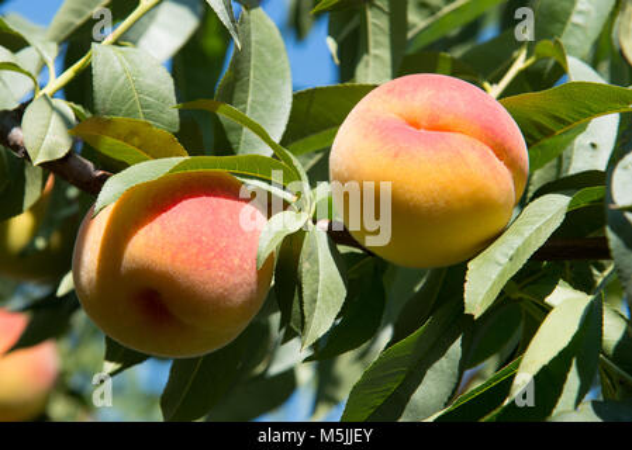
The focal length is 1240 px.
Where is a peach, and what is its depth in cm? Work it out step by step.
Location: (432, 166)
Edges: (372, 92), (490, 241)
Apparent size = sqrt((490 - 372)**2 + (241 - 92)**2) = 190 px
Actual size ~ 7.0 cm
Depth = focal length * actual size / apparent size = 1240 * 7.0 / 190 = 45.7 cm
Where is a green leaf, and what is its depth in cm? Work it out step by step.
Location: (186, 165)
Edges: (103, 186), (285, 165)
Apparent size = sqrt((285 - 103)**2 + (186 - 165)**2) = 183 px
Actual size ~ 6.6 cm
Depth = focal length * actual size / apparent size = 1240 * 6.6 / 183 = 44.7 cm
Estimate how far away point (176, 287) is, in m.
0.47
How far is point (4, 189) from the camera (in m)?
0.58
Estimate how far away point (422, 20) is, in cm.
66.7
